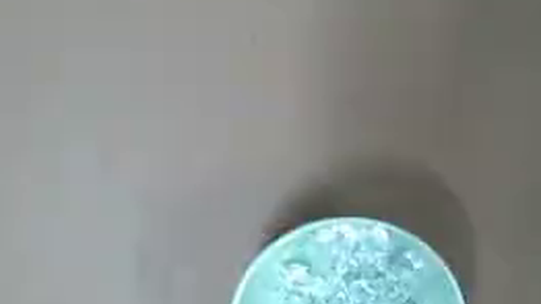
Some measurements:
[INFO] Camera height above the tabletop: 0.48 m
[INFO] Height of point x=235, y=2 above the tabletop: 0.00 m
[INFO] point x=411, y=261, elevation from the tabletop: 0.02 m
